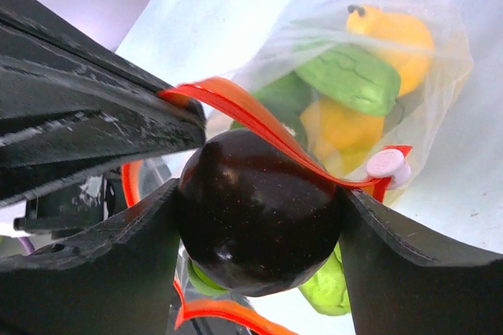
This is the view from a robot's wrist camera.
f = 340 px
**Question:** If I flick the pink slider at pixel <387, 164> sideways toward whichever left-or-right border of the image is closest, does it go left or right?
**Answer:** right

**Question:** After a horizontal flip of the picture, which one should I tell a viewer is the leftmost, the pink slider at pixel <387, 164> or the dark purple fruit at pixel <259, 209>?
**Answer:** the pink slider

